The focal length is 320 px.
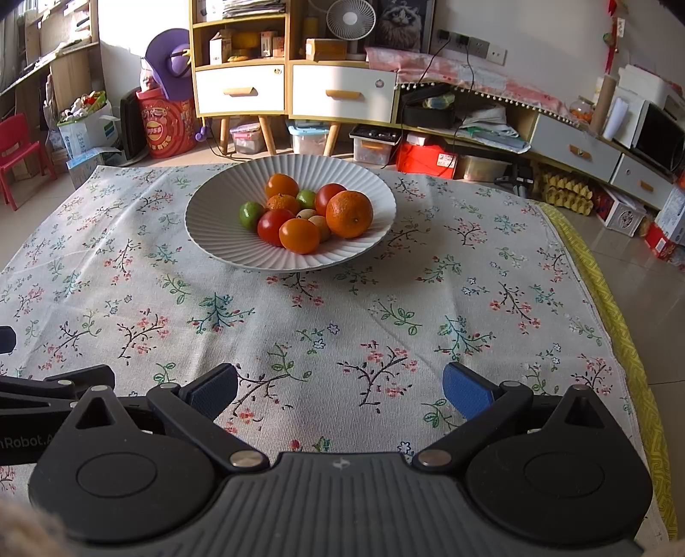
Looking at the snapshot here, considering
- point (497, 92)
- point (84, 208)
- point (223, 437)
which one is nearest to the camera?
point (223, 437)

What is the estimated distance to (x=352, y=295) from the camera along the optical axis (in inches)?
10.48

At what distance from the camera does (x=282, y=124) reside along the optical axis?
44.98 inches

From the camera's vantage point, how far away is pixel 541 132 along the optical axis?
897mm

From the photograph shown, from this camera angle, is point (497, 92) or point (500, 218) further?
point (497, 92)

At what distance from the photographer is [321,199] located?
296 mm

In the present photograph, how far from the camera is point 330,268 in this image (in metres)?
0.29

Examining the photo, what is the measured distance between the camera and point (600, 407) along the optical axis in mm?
61

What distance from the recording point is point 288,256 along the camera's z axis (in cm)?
26.6

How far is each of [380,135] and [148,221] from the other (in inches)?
37.96

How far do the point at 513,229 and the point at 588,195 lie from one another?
1.17 m

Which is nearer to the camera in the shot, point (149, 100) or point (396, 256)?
point (396, 256)

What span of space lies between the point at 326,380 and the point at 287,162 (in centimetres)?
26.9

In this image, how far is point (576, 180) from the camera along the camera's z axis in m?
1.03

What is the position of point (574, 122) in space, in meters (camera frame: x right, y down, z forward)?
(0.887, -0.637, 0.830)

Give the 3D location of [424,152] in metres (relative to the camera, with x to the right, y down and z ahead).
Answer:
(0.314, -0.513, 1.073)

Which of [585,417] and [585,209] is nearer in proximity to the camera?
[585,417]

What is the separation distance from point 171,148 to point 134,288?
1.23 metres

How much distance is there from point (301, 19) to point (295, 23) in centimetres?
6.4

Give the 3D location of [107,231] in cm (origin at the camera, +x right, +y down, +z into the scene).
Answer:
(-29.0, -7.5, 31.7)

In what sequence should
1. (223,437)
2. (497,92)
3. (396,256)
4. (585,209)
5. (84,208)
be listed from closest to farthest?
(223,437)
(396,256)
(84,208)
(497,92)
(585,209)

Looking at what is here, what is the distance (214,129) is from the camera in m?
1.15

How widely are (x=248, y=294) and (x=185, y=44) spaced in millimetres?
1259
